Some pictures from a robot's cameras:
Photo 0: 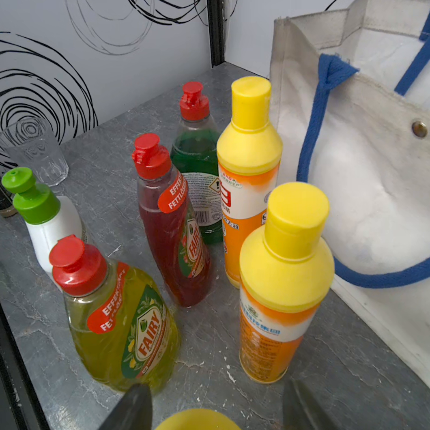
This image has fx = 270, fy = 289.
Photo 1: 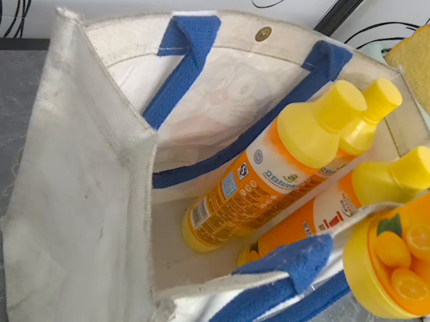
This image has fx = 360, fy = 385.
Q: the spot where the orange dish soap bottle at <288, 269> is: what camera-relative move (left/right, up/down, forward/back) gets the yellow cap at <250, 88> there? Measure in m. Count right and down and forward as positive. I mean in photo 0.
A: 0.013, 0.110, -0.050
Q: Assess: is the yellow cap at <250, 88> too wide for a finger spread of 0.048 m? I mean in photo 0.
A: No.
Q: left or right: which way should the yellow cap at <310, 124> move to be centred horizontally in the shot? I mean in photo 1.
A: left
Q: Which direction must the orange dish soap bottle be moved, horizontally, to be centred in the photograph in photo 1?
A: left
